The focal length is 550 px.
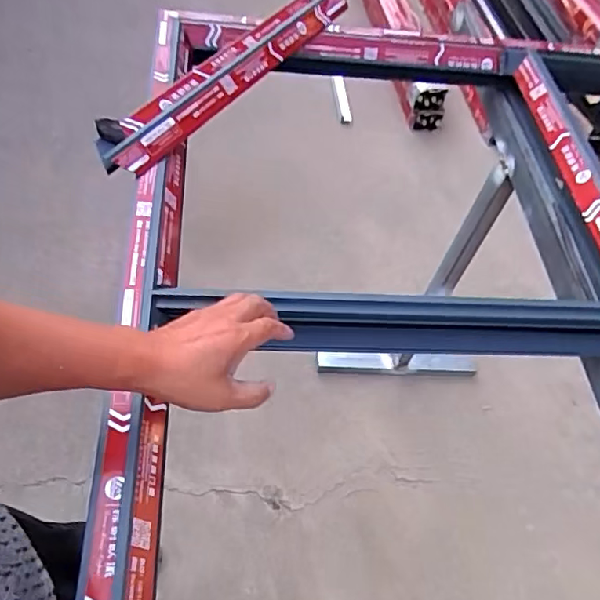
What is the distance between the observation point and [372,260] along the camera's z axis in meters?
1.973

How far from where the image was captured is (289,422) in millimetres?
1480

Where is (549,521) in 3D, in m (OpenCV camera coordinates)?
(0.655, 0.588, 1.455)

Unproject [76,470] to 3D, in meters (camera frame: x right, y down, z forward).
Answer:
(-0.575, 0.438, 1.355)

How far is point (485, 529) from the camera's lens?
141.4 cm

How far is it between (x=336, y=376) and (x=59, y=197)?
1.325 metres

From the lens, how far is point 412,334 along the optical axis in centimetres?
71.6

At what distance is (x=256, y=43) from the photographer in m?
0.938

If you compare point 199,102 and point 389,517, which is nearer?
point 199,102

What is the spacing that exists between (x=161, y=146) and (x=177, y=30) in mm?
302

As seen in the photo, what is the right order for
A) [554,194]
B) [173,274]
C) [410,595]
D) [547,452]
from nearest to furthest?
1. [173,274]
2. [554,194]
3. [410,595]
4. [547,452]

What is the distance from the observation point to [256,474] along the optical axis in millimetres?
1403

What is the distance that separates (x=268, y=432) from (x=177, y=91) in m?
0.929

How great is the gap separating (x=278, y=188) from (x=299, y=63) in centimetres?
93.4

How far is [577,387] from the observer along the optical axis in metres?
1.666

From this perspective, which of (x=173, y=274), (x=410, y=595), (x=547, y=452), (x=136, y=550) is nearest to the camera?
(x=136, y=550)

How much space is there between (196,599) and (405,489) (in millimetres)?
598

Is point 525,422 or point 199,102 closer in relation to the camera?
point 199,102

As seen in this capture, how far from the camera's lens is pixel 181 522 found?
4.282ft

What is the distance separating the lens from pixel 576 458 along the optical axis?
1.559 meters

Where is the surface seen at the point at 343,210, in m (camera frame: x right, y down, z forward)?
(0.154, -0.319, 2.008)

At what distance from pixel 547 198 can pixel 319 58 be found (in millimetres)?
473
